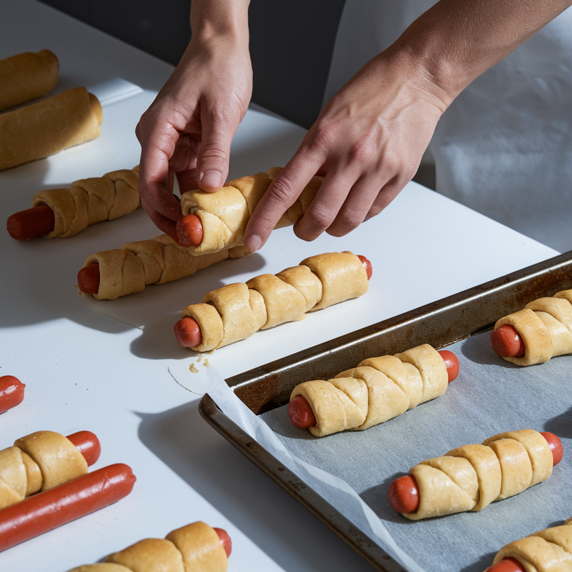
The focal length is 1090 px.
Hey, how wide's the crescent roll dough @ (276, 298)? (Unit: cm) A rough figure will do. 3 cm
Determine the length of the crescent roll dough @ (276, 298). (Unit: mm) 119 mm
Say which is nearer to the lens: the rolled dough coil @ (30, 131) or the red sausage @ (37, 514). the red sausage
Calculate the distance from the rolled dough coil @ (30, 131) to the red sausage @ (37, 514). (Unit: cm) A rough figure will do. 41 cm
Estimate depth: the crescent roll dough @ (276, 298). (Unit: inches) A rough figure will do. 29 in
